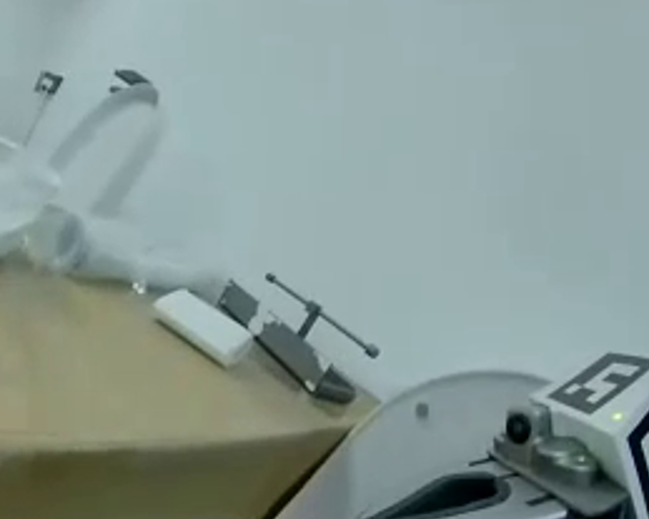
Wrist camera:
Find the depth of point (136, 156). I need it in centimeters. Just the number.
74.3
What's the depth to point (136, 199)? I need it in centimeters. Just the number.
115.2
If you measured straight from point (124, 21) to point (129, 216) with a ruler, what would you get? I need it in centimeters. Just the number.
132.3
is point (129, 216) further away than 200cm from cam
no
